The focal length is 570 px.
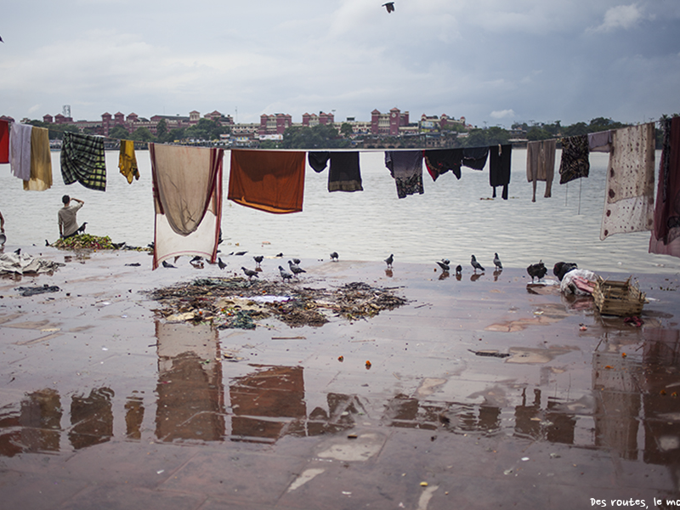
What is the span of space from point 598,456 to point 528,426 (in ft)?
2.12

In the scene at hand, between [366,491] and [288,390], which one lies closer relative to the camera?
[366,491]

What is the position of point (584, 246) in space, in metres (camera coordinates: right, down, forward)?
(9.33, -0.34, 21.92)

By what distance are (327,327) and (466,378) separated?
2548 millimetres

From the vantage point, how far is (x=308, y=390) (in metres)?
5.65

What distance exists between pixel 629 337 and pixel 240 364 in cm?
496

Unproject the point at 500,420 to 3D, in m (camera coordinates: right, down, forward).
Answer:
(1.39, 1.43, 4.96)

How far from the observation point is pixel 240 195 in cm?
1006

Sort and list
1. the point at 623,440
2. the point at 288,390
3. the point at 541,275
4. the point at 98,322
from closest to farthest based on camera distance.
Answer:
1. the point at 623,440
2. the point at 288,390
3. the point at 98,322
4. the point at 541,275

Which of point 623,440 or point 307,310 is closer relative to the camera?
point 623,440

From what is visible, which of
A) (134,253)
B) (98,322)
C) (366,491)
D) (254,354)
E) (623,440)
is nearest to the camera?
(366,491)

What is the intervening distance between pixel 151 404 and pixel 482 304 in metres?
5.82

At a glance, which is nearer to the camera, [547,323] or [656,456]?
[656,456]

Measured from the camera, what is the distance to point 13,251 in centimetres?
1455

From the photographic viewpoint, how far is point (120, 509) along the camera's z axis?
142 inches

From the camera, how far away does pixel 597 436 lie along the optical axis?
15.2ft

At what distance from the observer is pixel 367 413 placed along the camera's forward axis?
5.10 metres

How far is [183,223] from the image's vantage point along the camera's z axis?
9.25 metres

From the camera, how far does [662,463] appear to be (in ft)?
13.7

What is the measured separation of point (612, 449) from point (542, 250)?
1771 cm

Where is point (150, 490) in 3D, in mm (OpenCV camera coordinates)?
(-1288, 1600, 3826)

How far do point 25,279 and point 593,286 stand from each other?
10.5 meters

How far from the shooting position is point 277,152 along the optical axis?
10.2 meters
